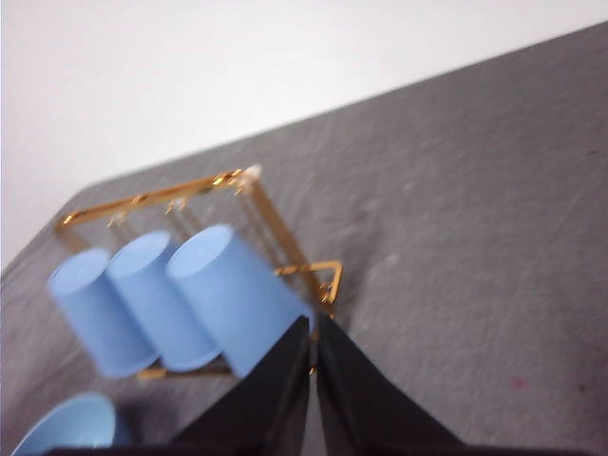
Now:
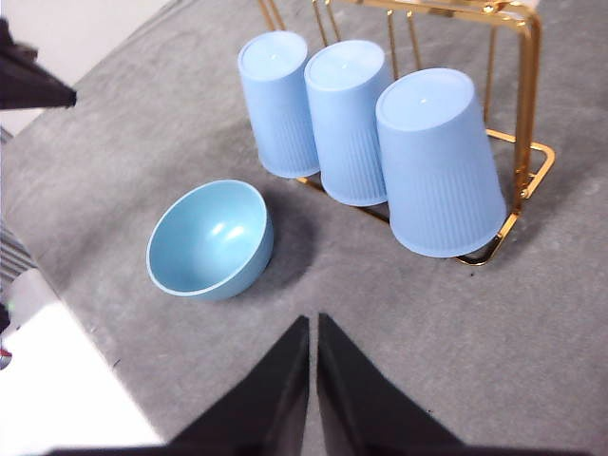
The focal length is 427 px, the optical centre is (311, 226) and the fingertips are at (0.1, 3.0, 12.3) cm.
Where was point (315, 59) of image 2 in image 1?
[116, 258]
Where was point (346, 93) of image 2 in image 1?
[144, 270]
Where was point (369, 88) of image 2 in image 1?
[163, 260]
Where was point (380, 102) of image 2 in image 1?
[170, 263]
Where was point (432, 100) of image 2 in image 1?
[207, 247]
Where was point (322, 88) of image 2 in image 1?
[124, 274]
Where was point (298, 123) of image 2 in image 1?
[122, 318]
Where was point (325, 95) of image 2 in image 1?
[128, 278]
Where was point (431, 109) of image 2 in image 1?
[207, 252]
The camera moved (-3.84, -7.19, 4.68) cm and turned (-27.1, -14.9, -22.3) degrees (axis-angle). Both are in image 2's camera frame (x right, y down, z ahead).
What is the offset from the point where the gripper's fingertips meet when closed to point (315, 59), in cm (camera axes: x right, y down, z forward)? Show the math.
In image 1: (116, 258)
Lens distortion: small
Corrected for the turn = (116, 258) rotated by (27.1, 14.9, 22.3) degrees = (266, -4)
Disparity in y = -4 − 59 = -63 px
Pixels from centre = -4 − 226 = -230 px
Depth = (focal length × move down − pixels from centre × move ahead) / disparity = (427 × (-7.19) − (-230) × 4.68) / (-63) = (-3070.13 − (-1076.4)) / (-63) = -1993.73 / (-63) = 31.6 cm
Right of the camera = (x − centre x) × depth / focal length = (315 − 311) × 31.6 / 427 = 0.3 cm
Down from the camera = (y − centre y) × depth / focal length = (59 − 226) × 31.6 / 427 = -12.4 cm
From the fingertips = (right, down, depth) − fingertips = (0.3, -12.4, 31.6) − (0.1, 3.0, 12.3) = (0.2, -15.4, 19.3) cm
Would the fingertips close on that exact spot? no
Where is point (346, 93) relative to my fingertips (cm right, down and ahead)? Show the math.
In image 1: (144, 270)
Lens distortion: small
Corrected for the turn = (144, 270) rotated by (27.1, 14.9, 22.3) degrees = (289, 19)
Disparity in y = 19 − 93 = -74 px
Pixels from centre = 19 − 226 = -207 px
Depth = (focal length × move down − pixels from centre × move ahead) / disparity = (427 × (-7.19) − (-207) × 4.68) / (-74) = (-3070.13 − (-968.76)) / (-74) = -2101.37 / (-74) = 28.4 cm
Right of the camera = (x − centre x) × depth / focal length = (346 − 311) × 28.4 / 427 = 2.3 cm
Down from the camera = (y − centre y) × depth / focal length = (93 − 226) × 28.4 / 427 = -8.8 cm
From the fingertips = (right, down, depth) − fingertips = (2.3, -8.8, 28.4) − (0.1, 3.0, 12.3) = (2.2, -11.8, 16.1) cm
Would the fingertips close on that exact spot? no
